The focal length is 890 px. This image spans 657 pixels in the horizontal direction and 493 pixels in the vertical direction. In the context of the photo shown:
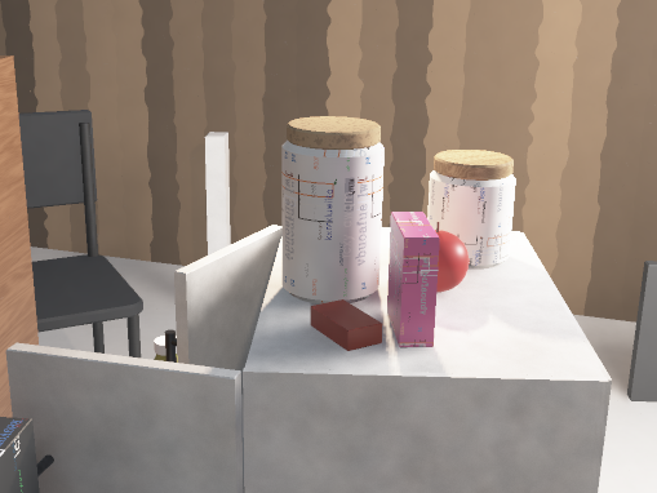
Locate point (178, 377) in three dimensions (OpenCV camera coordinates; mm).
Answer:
(-109, 96, 652)

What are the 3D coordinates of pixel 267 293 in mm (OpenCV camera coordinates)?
(-55, 43, 803)

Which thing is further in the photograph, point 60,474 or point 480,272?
point 480,272

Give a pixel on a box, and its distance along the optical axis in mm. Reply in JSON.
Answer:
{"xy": [412, 279], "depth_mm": 678}

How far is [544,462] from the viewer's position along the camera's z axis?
2.184 ft

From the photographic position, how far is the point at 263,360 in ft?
2.197

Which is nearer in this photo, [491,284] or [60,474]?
[60,474]

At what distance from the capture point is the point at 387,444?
2.182 feet

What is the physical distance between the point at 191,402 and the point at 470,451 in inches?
8.32

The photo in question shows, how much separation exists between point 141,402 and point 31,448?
83 millimetres

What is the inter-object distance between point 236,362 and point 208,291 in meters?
0.110

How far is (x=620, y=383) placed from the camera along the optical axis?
2.737 metres

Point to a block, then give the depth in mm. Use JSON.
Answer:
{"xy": [346, 324], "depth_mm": 693}

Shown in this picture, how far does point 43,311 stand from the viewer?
202.4 centimetres

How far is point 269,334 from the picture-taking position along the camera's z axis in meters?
0.716

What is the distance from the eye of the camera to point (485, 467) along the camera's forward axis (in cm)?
66.8

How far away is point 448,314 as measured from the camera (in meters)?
0.763

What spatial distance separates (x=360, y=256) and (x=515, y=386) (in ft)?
0.618

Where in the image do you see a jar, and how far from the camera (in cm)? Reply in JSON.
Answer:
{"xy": [474, 203], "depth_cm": 84.9}
